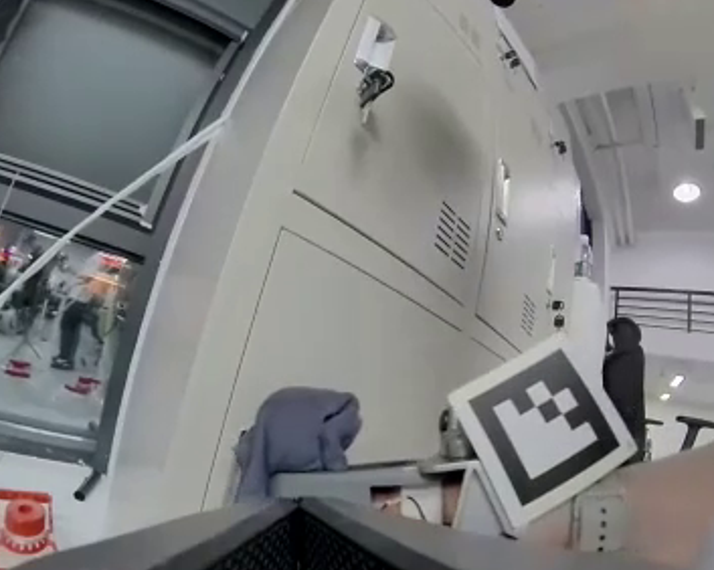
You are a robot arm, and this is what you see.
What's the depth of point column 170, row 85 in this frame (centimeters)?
I'd say 80.8cm.
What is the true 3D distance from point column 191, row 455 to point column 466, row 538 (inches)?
Best guess: 6.8in.
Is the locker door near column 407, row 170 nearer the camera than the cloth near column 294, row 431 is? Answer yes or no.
No.
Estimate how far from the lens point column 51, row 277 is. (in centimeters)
Around 57.0cm.
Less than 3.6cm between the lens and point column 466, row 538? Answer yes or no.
No.
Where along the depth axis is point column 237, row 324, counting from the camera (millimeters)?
It's roughly 190mm from the lens.
